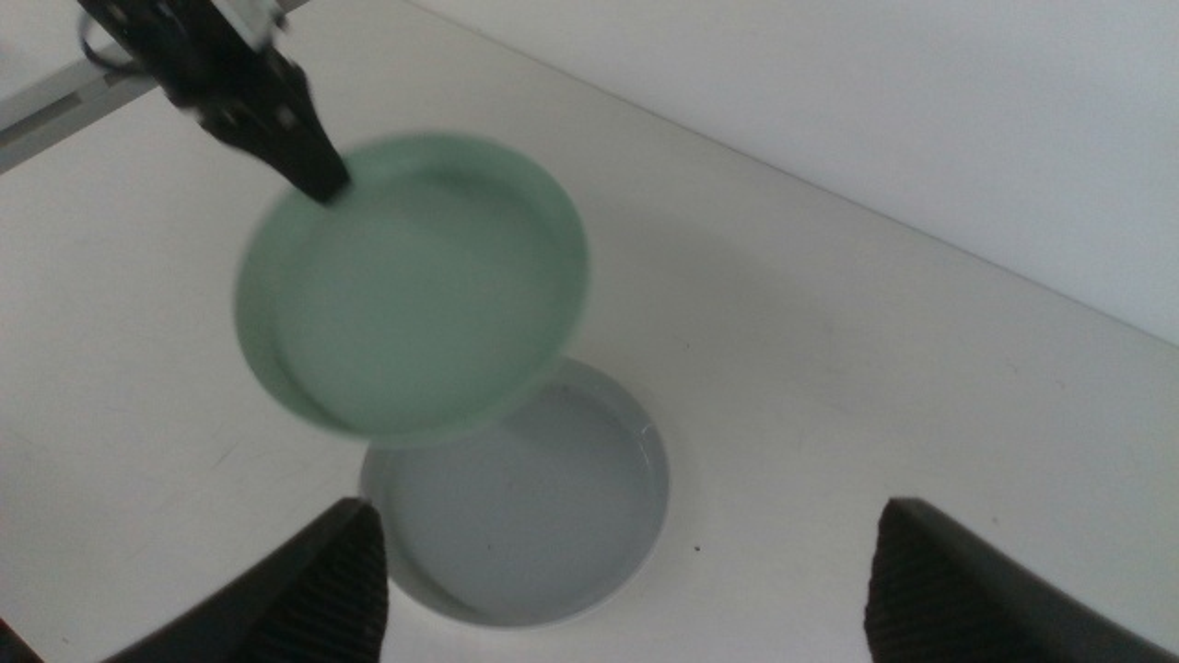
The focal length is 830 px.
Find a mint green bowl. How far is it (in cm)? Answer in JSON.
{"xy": [411, 286], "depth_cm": 45.4}
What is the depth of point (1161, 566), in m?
0.494
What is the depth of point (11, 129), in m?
0.750
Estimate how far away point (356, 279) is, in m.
0.456
